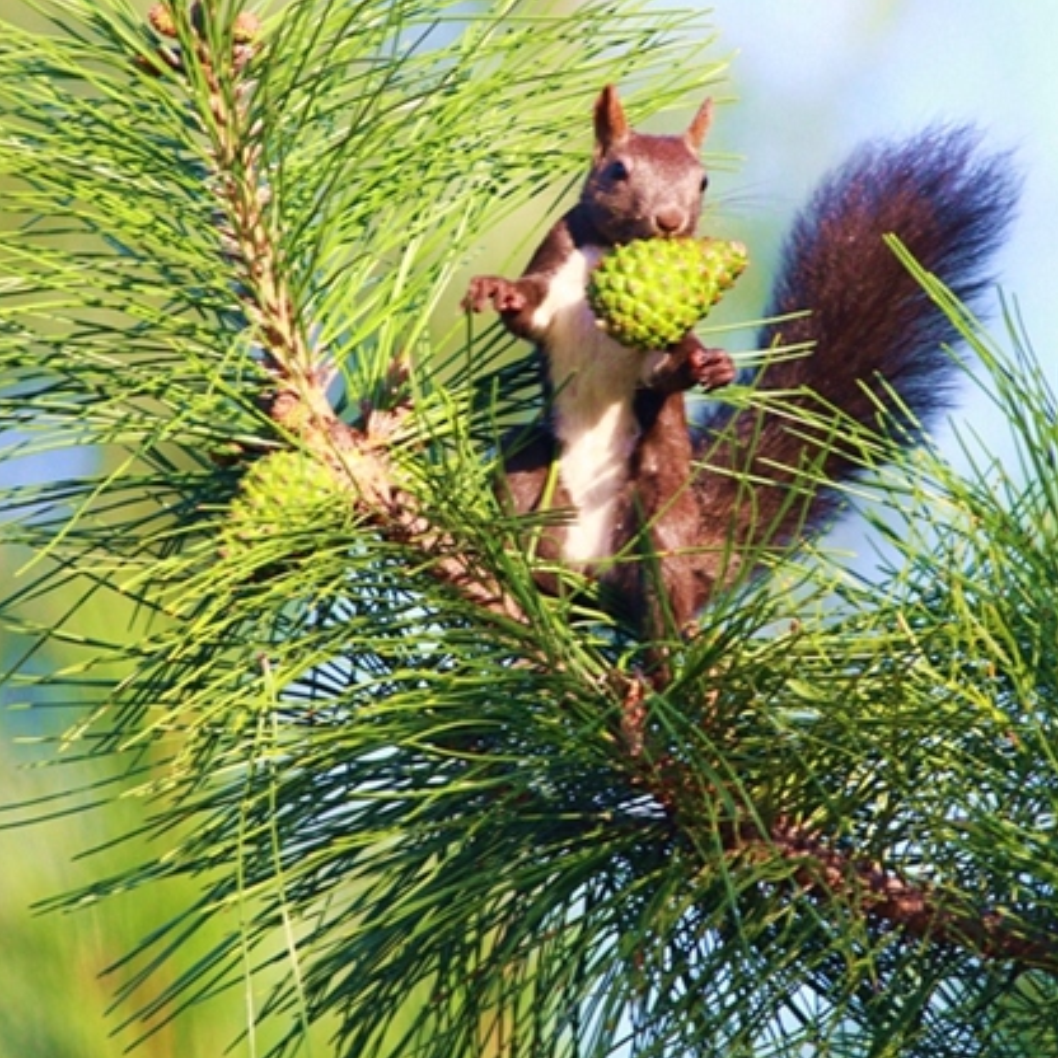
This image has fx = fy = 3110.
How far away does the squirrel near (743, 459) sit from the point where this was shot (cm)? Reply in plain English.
The camera is separated from the squirrel near (743, 459) by 126.7 centimetres.

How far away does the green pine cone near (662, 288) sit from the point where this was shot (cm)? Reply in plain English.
The camera is separated from the green pine cone near (662, 288) by 99.7 centimetres.

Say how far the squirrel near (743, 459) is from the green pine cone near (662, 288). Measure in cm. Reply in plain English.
The squirrel near (743, 459) and the green pine cone near (662, 288) are 27.7 centimetres apart.

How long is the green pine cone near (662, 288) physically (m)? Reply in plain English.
The estimated length of the green pine cone near (662, 288) is 0.052 metres.

